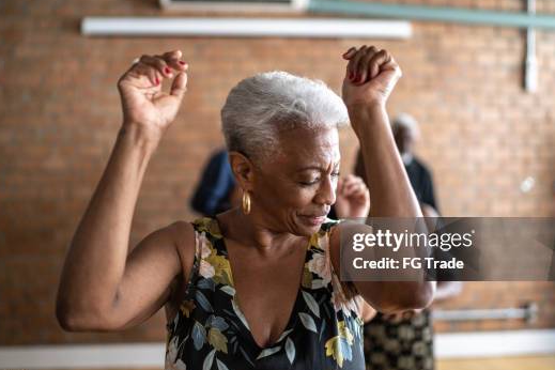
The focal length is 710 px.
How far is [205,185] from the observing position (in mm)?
3633

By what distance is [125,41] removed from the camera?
4888 mm

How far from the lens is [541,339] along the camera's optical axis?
204 inches

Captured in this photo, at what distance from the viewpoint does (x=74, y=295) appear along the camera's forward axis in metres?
1.06

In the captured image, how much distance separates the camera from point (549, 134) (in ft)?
17.1

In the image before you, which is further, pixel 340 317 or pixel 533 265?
pixel 533 265

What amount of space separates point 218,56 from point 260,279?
383 cm

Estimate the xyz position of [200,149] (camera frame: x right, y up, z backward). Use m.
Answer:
(-0.54, 0.25, -4.93)

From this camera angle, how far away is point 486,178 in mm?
5152

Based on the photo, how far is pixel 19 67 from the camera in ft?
16.0

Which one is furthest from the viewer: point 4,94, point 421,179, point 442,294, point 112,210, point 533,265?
point 4,94

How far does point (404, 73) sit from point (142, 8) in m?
1.91

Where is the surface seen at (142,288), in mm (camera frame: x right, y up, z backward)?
(-220, -169, -1160)

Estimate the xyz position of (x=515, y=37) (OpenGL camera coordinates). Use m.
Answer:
(1.75, 1.08, -5.18)

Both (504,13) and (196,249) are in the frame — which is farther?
(504,13)

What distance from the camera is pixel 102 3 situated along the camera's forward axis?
16.1 feet

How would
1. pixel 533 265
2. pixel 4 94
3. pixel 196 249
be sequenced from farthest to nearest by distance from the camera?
1. pixel 4 94
2. pixel 533 265
3. pixel 196 249

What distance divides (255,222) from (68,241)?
152 inches

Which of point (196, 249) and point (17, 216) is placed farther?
point (17, 216)

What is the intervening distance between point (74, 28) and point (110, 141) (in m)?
0.83

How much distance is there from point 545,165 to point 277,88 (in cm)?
444

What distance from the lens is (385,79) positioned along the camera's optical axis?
1.22 metres

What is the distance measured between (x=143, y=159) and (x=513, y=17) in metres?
4.53
